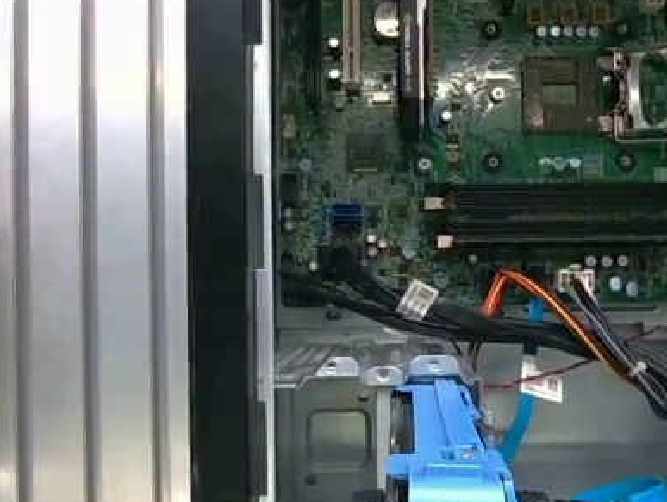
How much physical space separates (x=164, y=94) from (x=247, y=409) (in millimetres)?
244

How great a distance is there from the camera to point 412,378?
0.233 m

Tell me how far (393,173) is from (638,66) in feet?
0.485

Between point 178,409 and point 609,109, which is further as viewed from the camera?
point 178,409

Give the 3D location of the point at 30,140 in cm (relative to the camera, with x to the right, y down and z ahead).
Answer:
(-17.5, -6.4, 41.6)

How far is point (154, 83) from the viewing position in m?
0.412

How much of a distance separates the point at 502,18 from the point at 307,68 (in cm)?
11.3

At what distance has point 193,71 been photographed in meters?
0.229

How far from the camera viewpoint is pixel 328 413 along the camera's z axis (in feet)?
1.288

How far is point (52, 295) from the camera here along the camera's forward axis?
0.413m

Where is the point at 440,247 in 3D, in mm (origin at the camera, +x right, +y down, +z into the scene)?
(56, -2, 355)

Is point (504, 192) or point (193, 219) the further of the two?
point (504, 192)

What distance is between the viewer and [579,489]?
382 mm

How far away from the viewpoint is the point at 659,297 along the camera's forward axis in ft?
1.204

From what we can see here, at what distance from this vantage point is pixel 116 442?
16.06 inches

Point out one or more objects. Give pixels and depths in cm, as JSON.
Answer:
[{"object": "bright blue carrier", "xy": [455, 501], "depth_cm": 11.6}]

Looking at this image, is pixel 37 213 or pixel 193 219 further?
pixel 37 213

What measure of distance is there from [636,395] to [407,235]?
0.164 m
